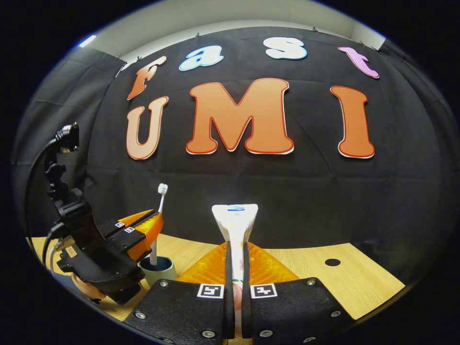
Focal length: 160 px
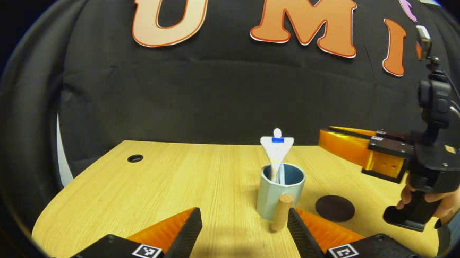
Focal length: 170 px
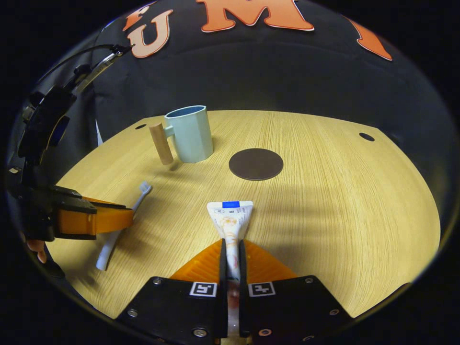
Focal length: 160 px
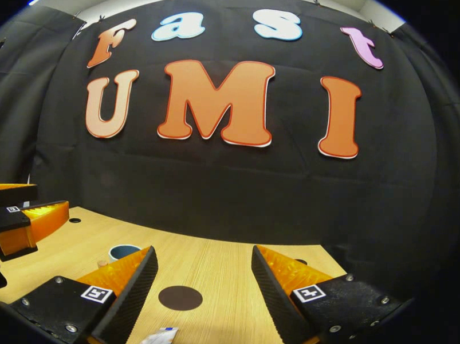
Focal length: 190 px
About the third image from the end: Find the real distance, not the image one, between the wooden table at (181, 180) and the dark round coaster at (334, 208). About 37.8 cm
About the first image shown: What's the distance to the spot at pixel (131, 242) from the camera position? About 14.7 cm
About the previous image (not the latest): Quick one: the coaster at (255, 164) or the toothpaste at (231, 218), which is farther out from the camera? The coaster
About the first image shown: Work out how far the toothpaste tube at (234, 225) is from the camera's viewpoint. About 14.9 cm
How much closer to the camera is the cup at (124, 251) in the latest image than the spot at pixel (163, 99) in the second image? 24.4 cm
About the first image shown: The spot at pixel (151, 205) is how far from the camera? About 58.6 cm
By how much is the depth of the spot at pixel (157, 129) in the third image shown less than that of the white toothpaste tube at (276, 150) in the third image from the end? 6.5 cm
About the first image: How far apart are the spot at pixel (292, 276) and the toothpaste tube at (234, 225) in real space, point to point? About 8.6 cm
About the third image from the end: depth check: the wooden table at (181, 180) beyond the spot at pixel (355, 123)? No
